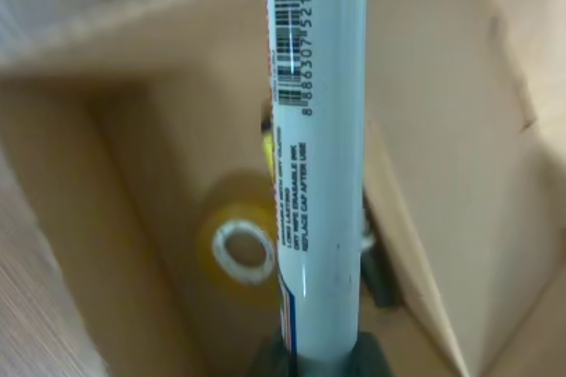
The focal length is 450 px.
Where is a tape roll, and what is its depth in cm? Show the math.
Location: (242, 221)
Opposite edges: (235, 203), (240, 297)
Size in the image = √((240 − 235)² + (297 − 203)²) = 94 px
Physical size ≈ 5.9 cm
Distance from the camera = focal length × physical size / size in the image = 450 × 5.9 / 94 = 28.2 cm
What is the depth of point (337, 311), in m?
0.078
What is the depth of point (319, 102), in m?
0.067
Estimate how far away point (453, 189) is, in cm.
20.0
